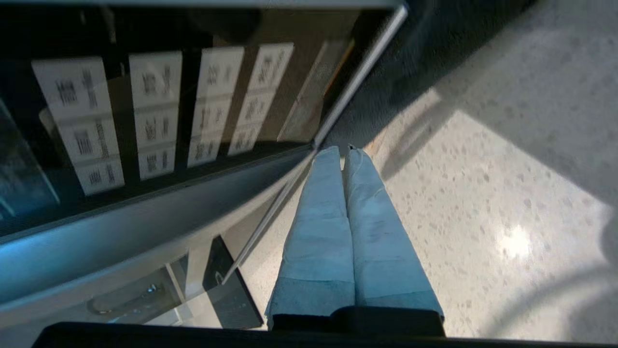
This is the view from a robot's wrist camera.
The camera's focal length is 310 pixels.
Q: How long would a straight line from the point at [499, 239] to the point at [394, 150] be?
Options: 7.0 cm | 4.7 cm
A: 7.0 cm
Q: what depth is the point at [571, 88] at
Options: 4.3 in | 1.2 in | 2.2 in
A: 4.3 in
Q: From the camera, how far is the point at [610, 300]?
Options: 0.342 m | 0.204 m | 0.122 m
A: 0.122 m
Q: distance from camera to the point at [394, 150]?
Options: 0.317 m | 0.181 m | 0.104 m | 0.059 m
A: 0.181 m
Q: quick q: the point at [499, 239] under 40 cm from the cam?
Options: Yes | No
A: Yes
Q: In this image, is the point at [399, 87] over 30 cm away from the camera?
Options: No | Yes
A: No
